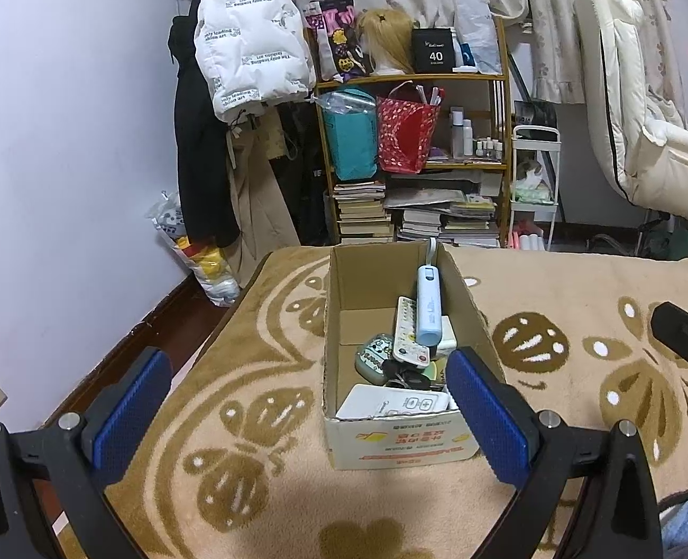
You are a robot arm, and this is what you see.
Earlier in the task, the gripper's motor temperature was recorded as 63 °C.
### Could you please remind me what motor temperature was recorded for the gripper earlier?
The gripper's motor temperature was recorded as 63 °C.

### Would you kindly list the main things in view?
In view are an open box of small items, a patterned blanket, a shelf with books, bags and bottles, hanging clothes, and a gripper with blue pads.

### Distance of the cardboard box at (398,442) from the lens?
24.5 cm.

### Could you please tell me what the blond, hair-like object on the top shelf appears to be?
A blond wig

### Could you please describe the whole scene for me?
A gripper with two blue-padded fingers faces a brown and tan blanket, on which an open box holds several small items. Behind it, a shelf is filled with books, bags and bottles. Clothes hang on both sides of the shelf, and a pale wall is on the left.

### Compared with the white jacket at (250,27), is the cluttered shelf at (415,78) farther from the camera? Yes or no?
Yes.

